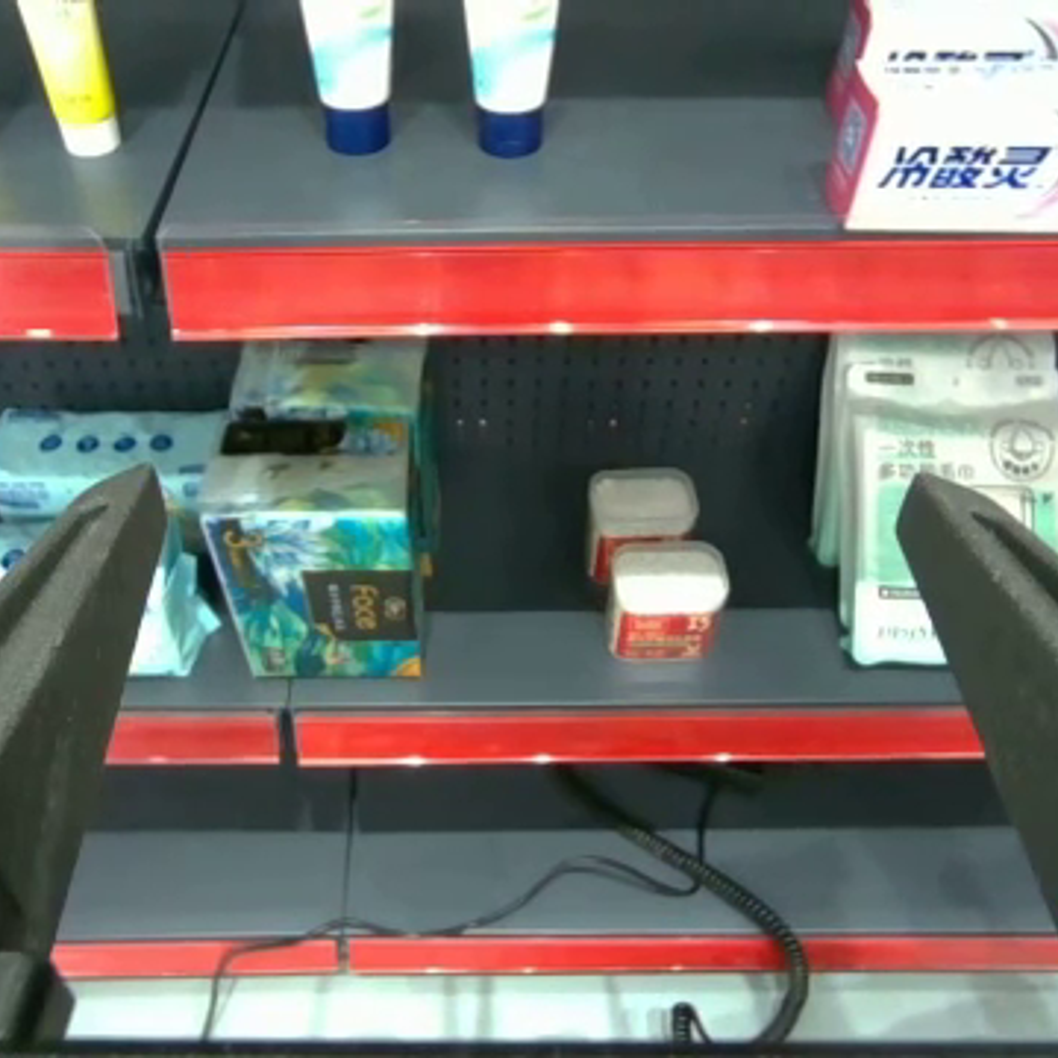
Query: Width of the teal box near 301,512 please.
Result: 12.8 centimetres
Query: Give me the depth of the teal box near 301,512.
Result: 59.5 centimetres
